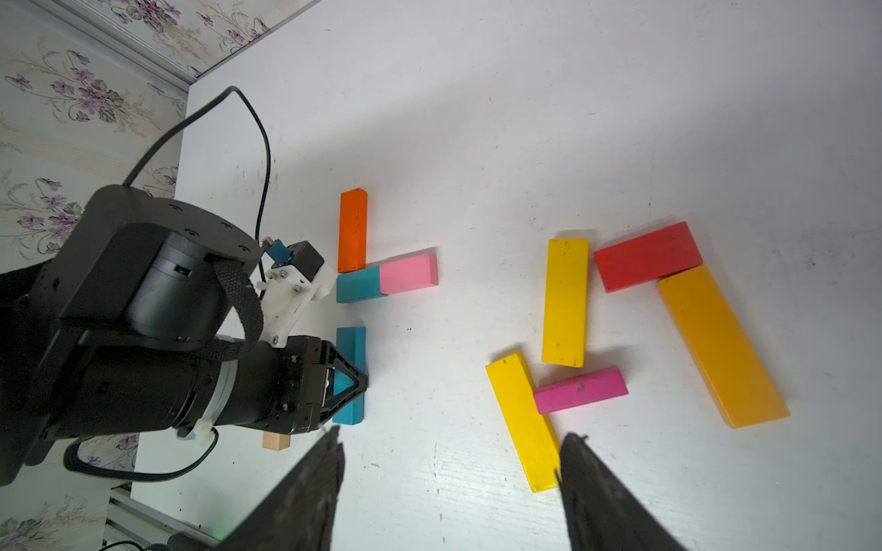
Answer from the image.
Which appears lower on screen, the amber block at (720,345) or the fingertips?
In the picture, the fingertips appear lower than the amber block at (720,345).
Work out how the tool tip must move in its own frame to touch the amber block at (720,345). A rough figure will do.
You'd move 168 millimeters right, 36 millimeters down and 93 millimeters forward.
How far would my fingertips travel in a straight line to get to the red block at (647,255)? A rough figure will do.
Around 197 millimeters to the red block at (647,255).
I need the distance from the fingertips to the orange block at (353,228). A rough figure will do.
Around 286 millimeters, I'd say.
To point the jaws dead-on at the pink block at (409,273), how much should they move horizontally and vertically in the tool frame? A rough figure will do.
To line the gripper up with the pink block at (409,273) in its own frame, it should move 37 millimeters left and 45 millimeters down.
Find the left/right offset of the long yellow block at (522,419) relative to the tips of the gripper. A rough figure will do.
Roughly 57 millimeters right.
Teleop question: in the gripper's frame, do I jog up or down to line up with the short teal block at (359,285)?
Go down.
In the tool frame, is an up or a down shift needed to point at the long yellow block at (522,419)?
Move the gripper down.
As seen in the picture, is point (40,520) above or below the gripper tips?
Point (40,520) appears below the gripper tips in the picture.
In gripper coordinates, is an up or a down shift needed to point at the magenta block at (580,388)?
Move the gripper down.
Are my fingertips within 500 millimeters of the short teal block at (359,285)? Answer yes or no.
yes
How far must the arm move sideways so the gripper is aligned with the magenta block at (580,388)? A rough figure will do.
My estimate is 89 millimeters right.
